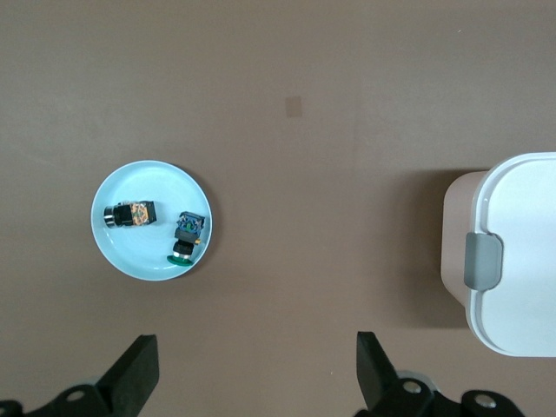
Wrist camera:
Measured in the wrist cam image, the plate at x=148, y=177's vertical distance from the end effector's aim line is 8 cm up.
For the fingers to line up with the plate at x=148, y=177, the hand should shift 19 cm left.
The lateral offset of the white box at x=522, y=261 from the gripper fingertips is 28 cm right.
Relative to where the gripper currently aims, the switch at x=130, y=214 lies 21 cm left and 3 cm up.
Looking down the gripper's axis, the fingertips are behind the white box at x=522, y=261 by 21 cm.
